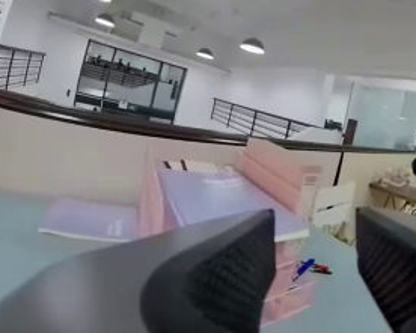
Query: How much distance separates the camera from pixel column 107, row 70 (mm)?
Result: ~6073 mm.
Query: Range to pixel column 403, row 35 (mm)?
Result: ~2210 mm.
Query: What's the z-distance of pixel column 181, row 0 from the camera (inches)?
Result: ~187.2 in.
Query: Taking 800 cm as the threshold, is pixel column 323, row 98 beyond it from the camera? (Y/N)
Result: N.
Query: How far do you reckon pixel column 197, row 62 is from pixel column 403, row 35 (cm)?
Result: ~524.8 cm.
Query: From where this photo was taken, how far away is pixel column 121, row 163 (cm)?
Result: ~79.0 cm.
